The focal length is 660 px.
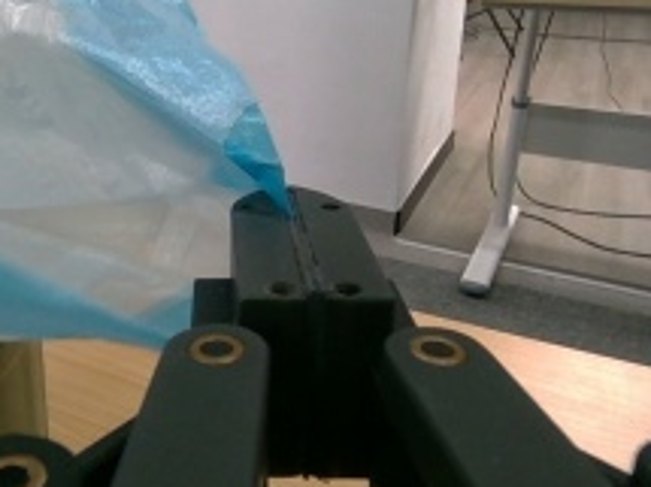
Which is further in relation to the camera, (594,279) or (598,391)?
(594,279)

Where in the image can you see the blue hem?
(225, 116)

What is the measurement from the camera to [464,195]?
2215 mm

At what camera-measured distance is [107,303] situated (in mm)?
132

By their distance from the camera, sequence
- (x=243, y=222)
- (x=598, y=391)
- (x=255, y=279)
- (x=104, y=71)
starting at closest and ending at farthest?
(x=255, y=279) < (x=243, y=222) < (x=104, y=71) < (x=598, y=391)

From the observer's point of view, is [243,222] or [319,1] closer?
[243,222]

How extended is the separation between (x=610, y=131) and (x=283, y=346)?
1.88m

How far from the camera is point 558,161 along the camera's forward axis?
2.49 metres

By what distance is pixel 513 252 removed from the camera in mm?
1906

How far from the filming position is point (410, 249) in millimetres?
1882

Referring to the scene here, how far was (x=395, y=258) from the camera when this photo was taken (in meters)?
1.87

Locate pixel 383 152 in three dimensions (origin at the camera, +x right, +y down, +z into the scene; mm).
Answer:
(156, -259, 1898)

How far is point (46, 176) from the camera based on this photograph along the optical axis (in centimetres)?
13.2

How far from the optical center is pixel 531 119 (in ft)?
6.01

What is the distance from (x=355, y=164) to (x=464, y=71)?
1.93 meters

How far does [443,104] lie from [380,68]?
56.1 cm

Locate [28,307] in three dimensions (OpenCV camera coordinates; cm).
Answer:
(-5.9, 1.3, 12.6)

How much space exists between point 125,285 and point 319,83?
5.831 ft
